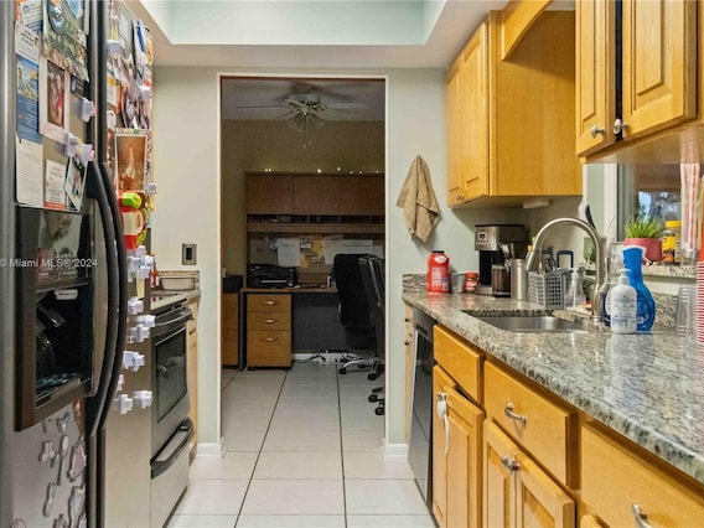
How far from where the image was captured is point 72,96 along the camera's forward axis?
3.76 ft

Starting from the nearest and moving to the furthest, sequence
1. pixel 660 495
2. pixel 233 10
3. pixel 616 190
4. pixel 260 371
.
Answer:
pixel 660 495 < pixel 616 190 < pixel 233 10 < pixel 260 371

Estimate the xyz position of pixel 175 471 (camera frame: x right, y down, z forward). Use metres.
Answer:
(-0.76, 0.90, 2.24)

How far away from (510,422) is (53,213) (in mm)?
1137

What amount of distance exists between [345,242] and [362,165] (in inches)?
34.8

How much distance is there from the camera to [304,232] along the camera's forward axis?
18.9 ft

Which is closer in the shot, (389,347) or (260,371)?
(389,347)

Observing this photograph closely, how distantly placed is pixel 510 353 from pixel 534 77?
65.8 inches

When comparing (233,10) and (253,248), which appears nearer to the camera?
(233,10)

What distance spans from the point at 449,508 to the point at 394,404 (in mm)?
1161

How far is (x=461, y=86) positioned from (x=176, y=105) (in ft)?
5.18

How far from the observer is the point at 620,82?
4.56 feet

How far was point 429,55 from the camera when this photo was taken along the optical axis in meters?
2.86

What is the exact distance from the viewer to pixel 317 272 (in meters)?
5.88

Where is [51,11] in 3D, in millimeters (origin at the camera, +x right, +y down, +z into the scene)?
(-606, -509, 1039)

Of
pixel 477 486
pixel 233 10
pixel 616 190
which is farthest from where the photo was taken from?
pixel 233 10

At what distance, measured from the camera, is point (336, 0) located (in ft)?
8.91

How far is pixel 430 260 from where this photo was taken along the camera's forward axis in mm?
2968

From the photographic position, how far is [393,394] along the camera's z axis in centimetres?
303

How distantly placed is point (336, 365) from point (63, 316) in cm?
424

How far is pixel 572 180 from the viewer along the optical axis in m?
2.39

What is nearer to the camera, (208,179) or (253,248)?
(208,179)

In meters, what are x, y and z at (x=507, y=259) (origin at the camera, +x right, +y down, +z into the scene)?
(0.80, -0.02, 2.73)
